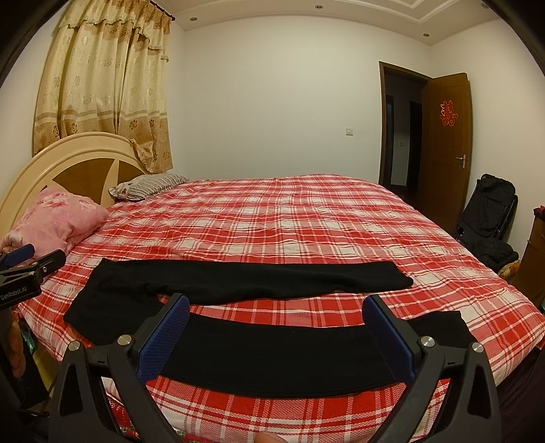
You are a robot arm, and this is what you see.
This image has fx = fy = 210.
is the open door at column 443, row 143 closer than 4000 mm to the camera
yes
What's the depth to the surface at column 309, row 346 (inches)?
12
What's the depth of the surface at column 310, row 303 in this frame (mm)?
393
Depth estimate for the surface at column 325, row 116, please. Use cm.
213
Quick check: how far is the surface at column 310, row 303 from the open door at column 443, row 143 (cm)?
284
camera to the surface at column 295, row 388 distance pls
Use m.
0.23
